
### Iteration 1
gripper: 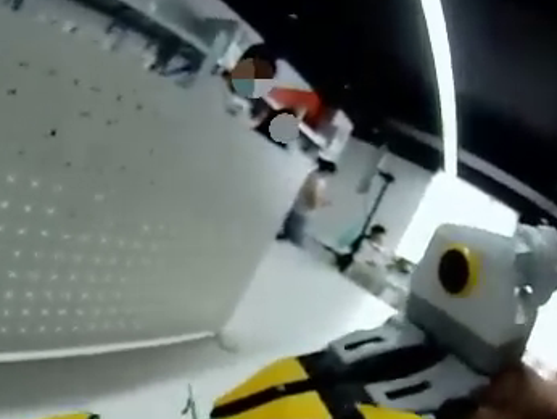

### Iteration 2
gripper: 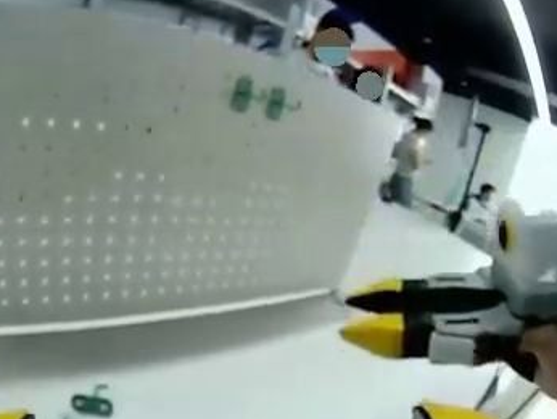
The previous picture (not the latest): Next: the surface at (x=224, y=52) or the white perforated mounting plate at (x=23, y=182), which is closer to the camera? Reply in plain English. Of the surface at (x=224, y=52) and the white perforated mounting plate at (x=23, y=182), the lower depth value goes to the white perforated mounting plate at (x=23, y=182).
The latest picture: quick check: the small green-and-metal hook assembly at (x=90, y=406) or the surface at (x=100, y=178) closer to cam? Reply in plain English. In the comparison between the small green-and-metal hook assembly at (x=90, y=406) and the surface at (x=100, y=178), the closer to the camera is the small green-and-metal hook assembly at (x=90, y=406).
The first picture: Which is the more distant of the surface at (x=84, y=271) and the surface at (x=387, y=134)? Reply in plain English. Seen from the camera, of the surface at (x=84, y=271) and the surface at (x=387, y=134) the further one is the surface at (x=387, y=134).
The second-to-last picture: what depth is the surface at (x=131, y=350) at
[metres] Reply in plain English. Along the camera's viewing axis, the surface at (x=131, y=350) is 0.46 m out.
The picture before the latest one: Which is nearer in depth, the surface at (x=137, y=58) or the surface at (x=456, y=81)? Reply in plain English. Between the surface at (x=137, y=58) and the surface at (x=456, y=81), the one more in the foreground is the surface at (x=137, y=58).
